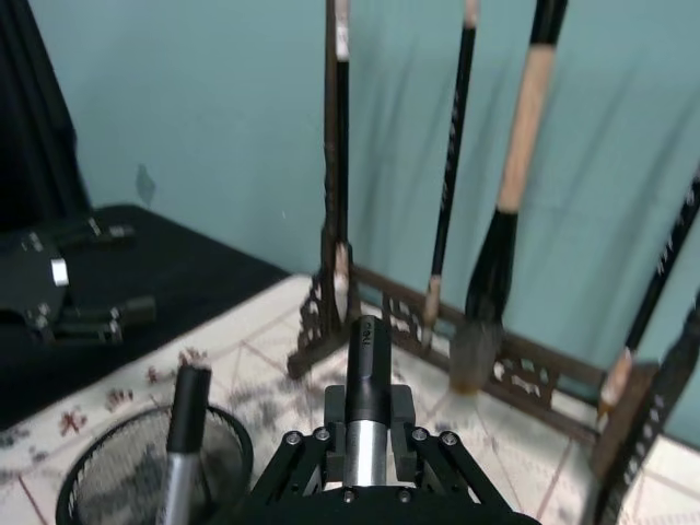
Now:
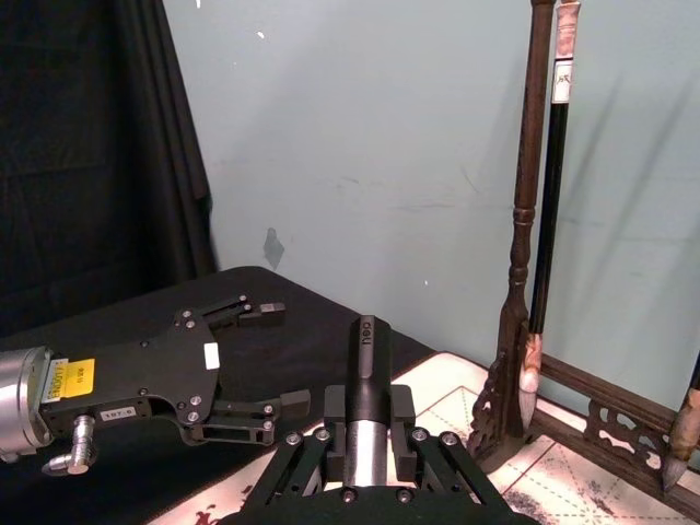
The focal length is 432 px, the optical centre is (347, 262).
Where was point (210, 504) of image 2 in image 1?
[76, 407]
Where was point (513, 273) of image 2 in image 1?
[328, 200]
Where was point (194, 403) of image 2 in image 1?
[42, 311]
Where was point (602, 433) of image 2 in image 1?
[391, 319]
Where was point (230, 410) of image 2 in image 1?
[78, 316]
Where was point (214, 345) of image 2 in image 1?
[62, 261]
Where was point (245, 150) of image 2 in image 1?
[107, 82]
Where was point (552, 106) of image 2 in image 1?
[337, 63]
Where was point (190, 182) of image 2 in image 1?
[48, 113]
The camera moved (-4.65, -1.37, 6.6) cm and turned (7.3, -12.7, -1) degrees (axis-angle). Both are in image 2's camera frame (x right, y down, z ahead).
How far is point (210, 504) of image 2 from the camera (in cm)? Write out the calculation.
Same point in image 1: (76, 407)
Lens distortion: small
Corrected for the turn = (76, 407) rotated by (-7.3, 12.7, 1) degrees = (183, 448)
Disparity in y = 448 - 504 = -56 px
Pixels from centre = 448 - 262 = 186 px
Depth = (focal length * move down - pixels from centre * move ahead) / disparity = (432 * (-1.37) - 186 * 6.6) / (-56) = (-591.84 - 1227.6) / (-56) = -1819.44 / (-56) = 32.5 cm
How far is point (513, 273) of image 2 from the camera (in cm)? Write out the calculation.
Same point in image 1: (328, 200)
Lens distortion: small
Corrected for the turn = (328, 200) rotated by (-7.3, 12.7, 1) degrees = (425, 256)
Disparity in x = 425 - 513 = -88 px
Pixels from centre = 425 - 347 = 78 px
Depth = (focal length * move right - pixels from centre * move ahead) / disparity = (432 * (-4.65) - 78 * 6.6) / (-88) = (-2008.8 - 514.8) / (-88) = -2523.6 / (-88) = 28.7 cm
